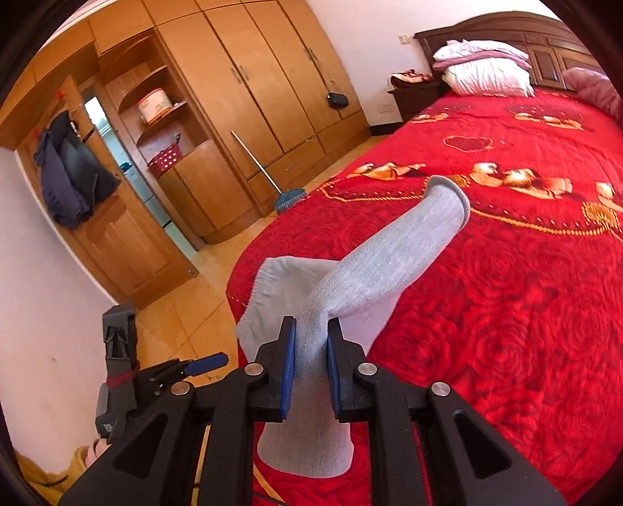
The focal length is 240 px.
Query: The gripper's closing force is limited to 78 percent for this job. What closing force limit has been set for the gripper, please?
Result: The gripper's closing force is limited to 78 percent.
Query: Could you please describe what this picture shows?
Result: A black gripper holds a gray sock-like piece of fabric over a bed with a red patterned bedspread, in a bedroom with wooden cabinets, a door with dark clothing hanging on it, and a broom.
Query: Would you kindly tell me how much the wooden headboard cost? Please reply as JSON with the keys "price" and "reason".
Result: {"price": null, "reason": "The price of the headboard can't be told from a photo."}
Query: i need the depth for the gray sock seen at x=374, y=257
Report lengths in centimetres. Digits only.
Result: 12
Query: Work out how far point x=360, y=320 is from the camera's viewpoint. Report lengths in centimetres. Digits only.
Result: 13
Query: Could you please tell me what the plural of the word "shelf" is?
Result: The plural of "shelf" is "shelves".
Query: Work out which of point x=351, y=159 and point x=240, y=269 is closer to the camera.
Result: point x=240, y=269
